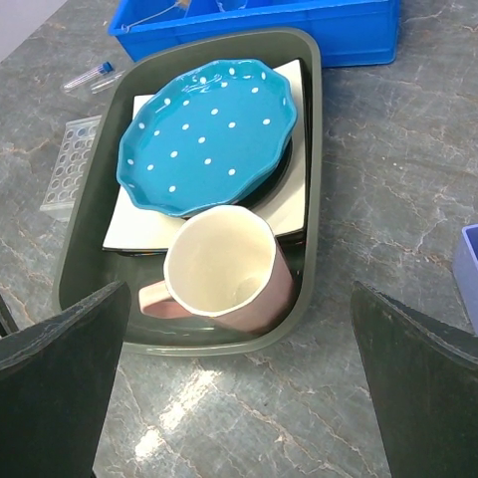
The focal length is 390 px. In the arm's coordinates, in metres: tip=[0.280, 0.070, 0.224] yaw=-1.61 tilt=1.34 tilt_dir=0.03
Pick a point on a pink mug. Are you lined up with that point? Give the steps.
Pink mug: at (227, 274)
Where the gripper would land if it went straight down: (314, 369)
Gap right in the picture ~ -0.064 m
Gap up in the picture ~ 0.079 m
Picture right, in the arm's axes = (cos(yaw), sin(yaw)) = (cos(-1.61), sin(-1.61)) = (-0.039, -0.999)
Picture up, in the arm's axes = (-sin(yaw), cos(yaw)) = (0.999, -0.039)
Move = gap right * picture right + gap up * picture up = -0.064 * (-0.039, -0.999) + 0.079 * (0.999, -0.039) = (0.081, 0.061) m
Goal = tip + move = (0.280, 0.070) + (0.081, 0.061) = (0.361, 0.131) m
Length of the move = sqrt(0.081**2 + 0.061**2) = 0.101 m
Lined up (within 0.02 m)? 0.101 >= 0.02, so no
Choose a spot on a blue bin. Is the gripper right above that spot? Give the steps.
Blue bin: at (353, 32)
Where the gripper would land if it went straight down: (314, 369)
Gap right in the picture ~ 0.077 m
Gap up in the picture ~ 0.325 m
Picture right, in the arm's axes = (cos(yaw), sin(yaw)) = (cos(-1.61), sin(-1.61)) = (-0.039, -0.999)
Picture up, in the arm's axes = (-sin(yaw), cos(yaw)) = (0.999, -0.039)
Move = gap right * picture right + gap up * picture up = 0.077 * (-0.039, -0.999) + 0.325 * (0.999, -0.039) = (0.322, -0.090) m
Goal = tip + move = (0.280, 0.070) + (0.322, -0.090) = (0.602, -0.020) m
Length of the move = sqrt(0.322**2 + (-0.090)**2) = 0.334 m
Lined up (within 0.02 m)? 0.334 >= 0.02, so no
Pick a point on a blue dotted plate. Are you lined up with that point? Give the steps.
Blue dotted plate: at (207, 139)
Where the gripper would land if it went straight down: (314, 369)
Gap right in the picture ~ -0.083 m
Gap up in the picture ~ 0.223 m
Picture right, in the arm's axes = (cos(yaw), sin(yaw)) = (cos(-1.61), sin(-1.61)) = (-0.039, -0.999)
Picture up, in the arm's axes = (-sin(yaw), cos(yaw)) = (0.999, -0.039)
Move = gap right * picture right + gap up * picture up = -0.083 * (-0.039, -0.999) + 0.223 * (0.999, -0.039) = (0.226, 0.074) m
Goal = tip + move = (0.280, 0.070) + (0.226, 0.074) = (0.506, 0.144) m
Length of the move = sqrt(0.226**2 + 0.074**2) = 0.238 m
Lined up (within 0.02 m)? 0.238 >= 0.02, so no
